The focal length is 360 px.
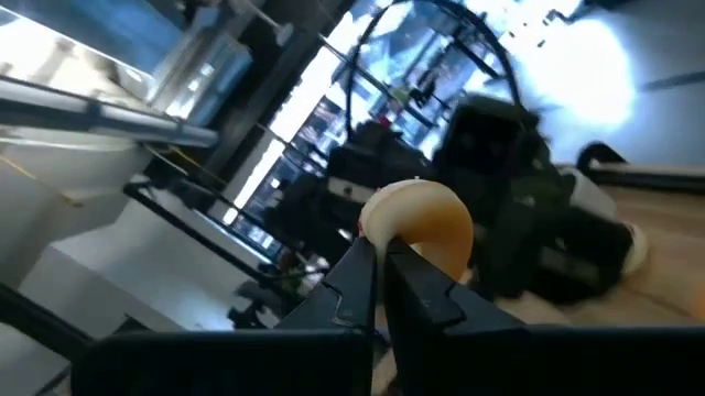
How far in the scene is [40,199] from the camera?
10.797 ft

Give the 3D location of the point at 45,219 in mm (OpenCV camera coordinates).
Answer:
(-3002, 231, 3499)

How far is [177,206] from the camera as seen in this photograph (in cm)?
444.3

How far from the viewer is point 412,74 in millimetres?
4334

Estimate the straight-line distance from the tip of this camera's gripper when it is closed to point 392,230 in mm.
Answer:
11

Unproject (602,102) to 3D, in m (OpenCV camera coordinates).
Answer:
(1.613, -0.598, 2.272)

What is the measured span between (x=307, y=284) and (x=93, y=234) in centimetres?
350.6

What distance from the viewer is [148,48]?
8.254ft

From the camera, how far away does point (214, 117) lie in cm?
434.1

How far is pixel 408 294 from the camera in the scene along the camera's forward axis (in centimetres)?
7.5

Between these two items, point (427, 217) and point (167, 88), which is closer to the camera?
point (427, 217)

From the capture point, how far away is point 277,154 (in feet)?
14.65

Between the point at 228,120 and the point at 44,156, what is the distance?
73.04 inches

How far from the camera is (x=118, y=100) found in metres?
3.08

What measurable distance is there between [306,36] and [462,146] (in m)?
4.47

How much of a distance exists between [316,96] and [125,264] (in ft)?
9.57

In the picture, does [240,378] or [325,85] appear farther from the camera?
[325,85]

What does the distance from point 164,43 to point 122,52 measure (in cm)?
44.4

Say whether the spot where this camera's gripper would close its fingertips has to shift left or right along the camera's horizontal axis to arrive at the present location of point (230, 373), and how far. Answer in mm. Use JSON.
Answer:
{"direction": "left", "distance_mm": 22}

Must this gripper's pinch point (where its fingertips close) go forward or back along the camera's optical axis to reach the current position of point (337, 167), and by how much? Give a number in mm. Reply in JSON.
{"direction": "forward", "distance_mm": 135}

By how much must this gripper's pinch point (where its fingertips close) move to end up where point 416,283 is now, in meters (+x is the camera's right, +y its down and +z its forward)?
(0.003, 0.000, -0.034)

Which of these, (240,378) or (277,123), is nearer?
(240,378)

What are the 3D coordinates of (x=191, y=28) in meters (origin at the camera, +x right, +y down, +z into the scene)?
(-1.289, -1.366, 2.888)

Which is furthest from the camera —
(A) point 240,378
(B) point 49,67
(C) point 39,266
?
(C) point 39,266

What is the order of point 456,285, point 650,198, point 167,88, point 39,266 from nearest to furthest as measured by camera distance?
1. point 456,285
2. point 650,198
3. point 167,88
4. point 39,266

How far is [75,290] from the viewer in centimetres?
360.4

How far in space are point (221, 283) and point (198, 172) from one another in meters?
1.43
